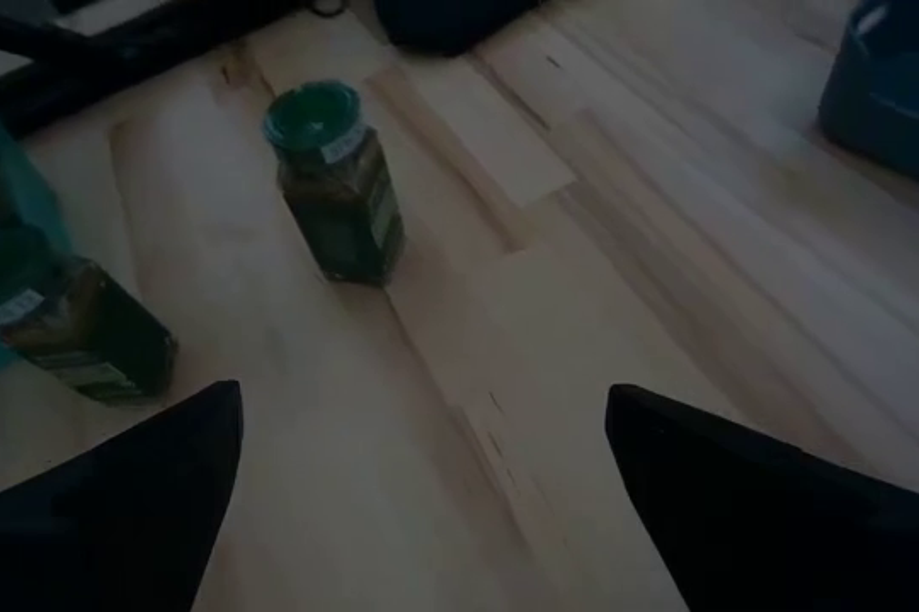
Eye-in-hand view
**Is the lid at [9, 269] or the green-lidded spice jar at [334, 170] nearer my end effector? Reply in plain English.**
When the lid at [9, 269] and the green-lidded spice jar at [334, 170] are compared by distance to the fingertips, the closer is the green-lidded spice jar.

